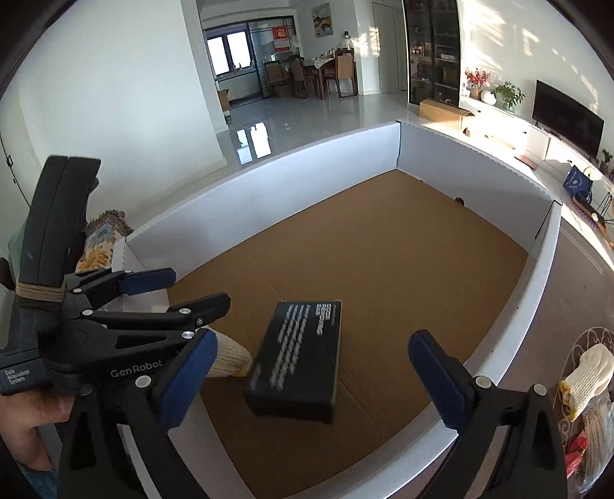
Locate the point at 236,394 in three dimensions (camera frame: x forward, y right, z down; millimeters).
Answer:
(189, -71, 119)

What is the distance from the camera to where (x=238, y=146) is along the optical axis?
236.1 cm

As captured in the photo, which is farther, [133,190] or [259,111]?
[259,111]

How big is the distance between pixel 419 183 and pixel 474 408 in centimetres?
40.9

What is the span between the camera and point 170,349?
0.326 ft

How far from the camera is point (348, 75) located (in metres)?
3.01

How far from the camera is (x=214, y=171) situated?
6.424ft

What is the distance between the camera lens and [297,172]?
0.31 m

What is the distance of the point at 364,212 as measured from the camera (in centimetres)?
34.2

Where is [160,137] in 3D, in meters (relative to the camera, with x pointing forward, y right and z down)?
(1.435, -1.241, -1.041)

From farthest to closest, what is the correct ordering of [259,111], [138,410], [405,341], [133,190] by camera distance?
[259,111] > [133,190] > [405,341] > [138,410]

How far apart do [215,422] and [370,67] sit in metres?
4.70

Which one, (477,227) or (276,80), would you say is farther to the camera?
(276,80)

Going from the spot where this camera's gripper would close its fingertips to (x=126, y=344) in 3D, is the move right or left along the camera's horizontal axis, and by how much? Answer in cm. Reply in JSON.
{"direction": "left", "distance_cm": 10.1}

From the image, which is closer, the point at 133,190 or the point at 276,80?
the point at 133,190

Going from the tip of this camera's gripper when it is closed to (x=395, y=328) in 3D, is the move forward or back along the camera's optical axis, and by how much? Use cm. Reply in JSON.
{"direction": "forward", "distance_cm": 9.3}

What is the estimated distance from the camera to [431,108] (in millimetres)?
2080

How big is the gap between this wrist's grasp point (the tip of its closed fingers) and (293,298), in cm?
12.9

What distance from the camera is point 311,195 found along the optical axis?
1.131ft

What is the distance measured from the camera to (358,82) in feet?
10.43

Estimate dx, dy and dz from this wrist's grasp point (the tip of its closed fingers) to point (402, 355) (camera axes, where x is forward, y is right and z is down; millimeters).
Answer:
(74, 83, 49)

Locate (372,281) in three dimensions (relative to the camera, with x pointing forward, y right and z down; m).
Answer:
(0.262, 0.066, 0.018)

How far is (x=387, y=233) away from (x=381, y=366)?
179 millimetres

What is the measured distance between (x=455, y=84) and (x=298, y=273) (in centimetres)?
319.3

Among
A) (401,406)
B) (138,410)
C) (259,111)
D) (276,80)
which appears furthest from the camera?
(276,80)

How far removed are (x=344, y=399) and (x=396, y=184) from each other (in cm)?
35.2

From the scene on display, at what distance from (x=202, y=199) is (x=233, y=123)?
3.61 metres
